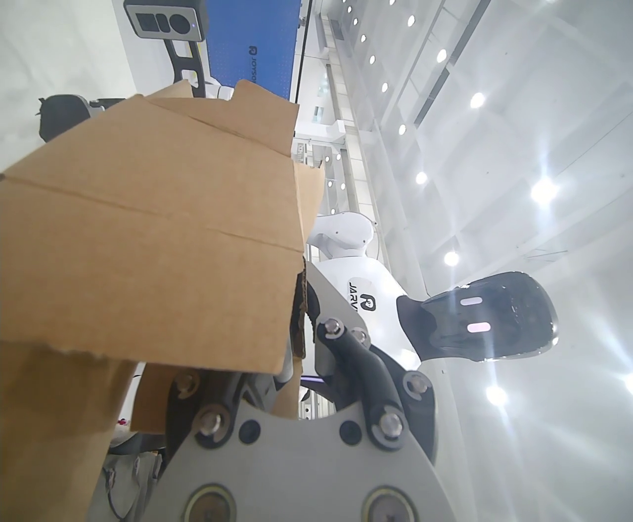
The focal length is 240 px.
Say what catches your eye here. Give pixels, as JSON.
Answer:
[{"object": "cardboard", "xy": [149, 238]}]

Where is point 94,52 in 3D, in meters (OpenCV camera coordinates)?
(-0.366, -0.376, 0.368)

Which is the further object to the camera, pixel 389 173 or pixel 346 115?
pixel 346 115

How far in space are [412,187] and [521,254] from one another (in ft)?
7.901

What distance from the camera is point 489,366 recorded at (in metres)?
3.436

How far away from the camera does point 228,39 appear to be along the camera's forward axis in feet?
7.469

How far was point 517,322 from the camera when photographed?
395 millimetres

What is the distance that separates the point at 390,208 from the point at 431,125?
179.6cm

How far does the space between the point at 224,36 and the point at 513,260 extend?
484.5 cm

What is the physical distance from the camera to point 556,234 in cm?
305.0

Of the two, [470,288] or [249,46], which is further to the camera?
[249,46]

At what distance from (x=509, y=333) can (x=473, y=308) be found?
0.225 ft

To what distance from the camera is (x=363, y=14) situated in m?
5.588

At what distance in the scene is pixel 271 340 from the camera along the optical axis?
0.061 metres

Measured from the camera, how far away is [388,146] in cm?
557.3

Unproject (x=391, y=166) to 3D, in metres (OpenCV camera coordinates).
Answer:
(2.095, -2.309, 5.477)

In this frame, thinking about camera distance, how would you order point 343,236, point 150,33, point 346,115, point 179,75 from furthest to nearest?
point 346,115 > point 343,236 > point 179,75 > point 150,33

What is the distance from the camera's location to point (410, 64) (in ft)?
15.432
